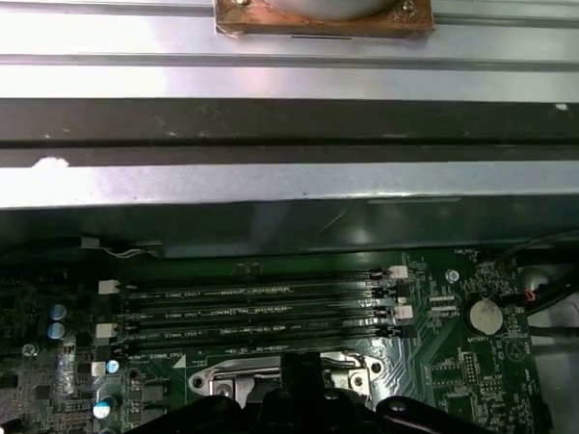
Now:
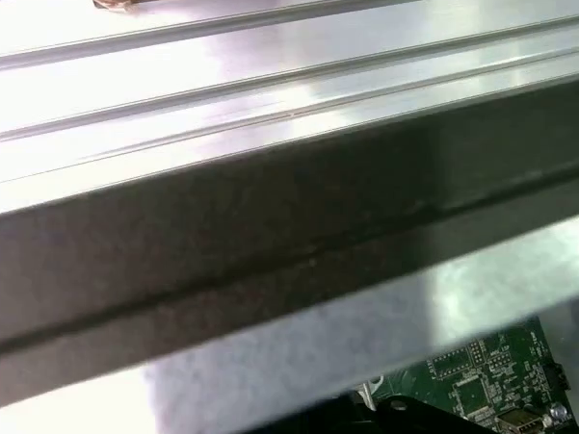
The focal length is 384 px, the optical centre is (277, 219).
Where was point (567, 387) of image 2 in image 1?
[551, 426]
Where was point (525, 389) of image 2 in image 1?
[511, 418]
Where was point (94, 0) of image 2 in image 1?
[217, 26]
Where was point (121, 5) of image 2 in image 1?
[236, 33]
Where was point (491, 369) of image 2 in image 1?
[482, 391]
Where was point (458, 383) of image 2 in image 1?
[448, 395]
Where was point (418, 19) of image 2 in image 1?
[474, 86]
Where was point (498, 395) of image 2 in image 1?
[484, 416]
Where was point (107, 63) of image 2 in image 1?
[215, 74]
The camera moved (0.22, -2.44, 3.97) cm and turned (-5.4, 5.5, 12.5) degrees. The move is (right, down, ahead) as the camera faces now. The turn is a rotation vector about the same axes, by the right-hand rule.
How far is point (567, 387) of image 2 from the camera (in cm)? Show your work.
Match in image 1: (551, 426)
Lens distortion: small
Corrected for the turn = (551, 426) rotated by (5.4, -5.5, -12.5) degrees = (520, 317)
Shift in y = 317 - 387 = -70 px
Pixels from centre = 317 - 219 = 98 px
Depth = (focal length * move down - pixels from centre * move ahead) / shift = (384 * (-2.44) - 98 * 3.97) / (-70) = (-936.96 - 389.06) / (-70) = -1326.02 / (-70) = 18.9 cm
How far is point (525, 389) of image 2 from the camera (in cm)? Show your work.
Match in image 1: (511, 418)
Lens distortion: small
Corrected for the turn = (511, 418) rotated by (5.4, -5.5, -12.5) degrees = (486, 319)
Shift in y = 319 - 389 = -70 px
Pixels from centre = 319 - 219 = 100 px
Depth = (focal length * move down - pixels from centre * move ahead) / shift = (384 * (-2.44) - 100 * 3.97) / (-70) = (-936.96 - 397) / (-70) = -1333.96 / (-70) = 19.1 cm
